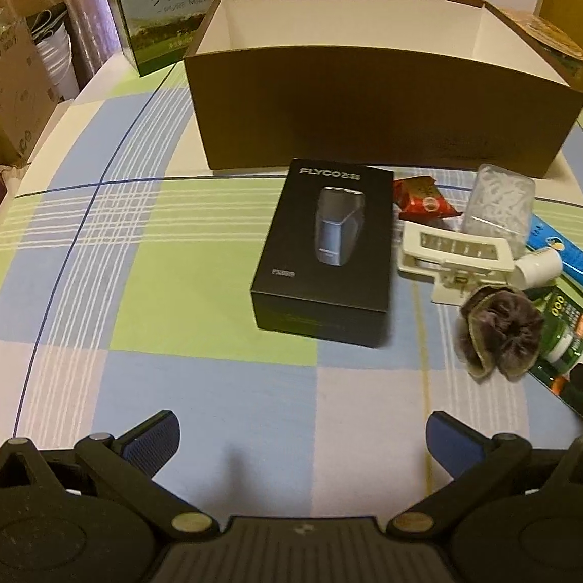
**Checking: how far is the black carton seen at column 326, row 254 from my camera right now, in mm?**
Close to 221 millimetres.

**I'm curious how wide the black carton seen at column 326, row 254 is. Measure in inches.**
Close to 3.0 inches.

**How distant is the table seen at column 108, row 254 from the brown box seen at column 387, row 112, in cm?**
Best guess: 25.3 centimetres.

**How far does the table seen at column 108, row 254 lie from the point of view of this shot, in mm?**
Close to 280 millimetres.

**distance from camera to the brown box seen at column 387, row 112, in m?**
I'd estimate 0.261 metres.

